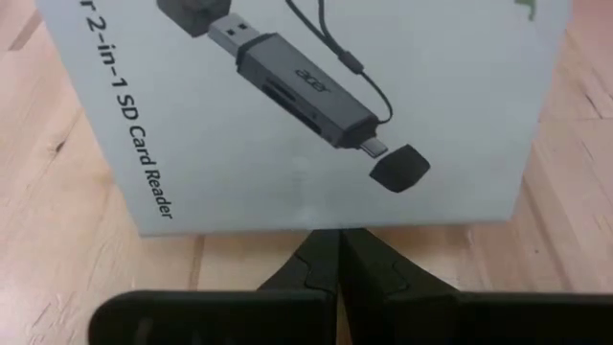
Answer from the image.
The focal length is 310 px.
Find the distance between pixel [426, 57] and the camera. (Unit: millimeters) Close to 69 mm.
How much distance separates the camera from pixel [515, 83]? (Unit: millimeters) 72 mm, roughly.
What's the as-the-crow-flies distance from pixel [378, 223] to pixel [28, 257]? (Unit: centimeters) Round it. Estimated: 13 cm.
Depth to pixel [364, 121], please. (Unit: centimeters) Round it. I'd say 8 cm.
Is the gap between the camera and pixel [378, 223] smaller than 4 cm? no
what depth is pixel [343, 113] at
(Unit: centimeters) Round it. About 8 cm.
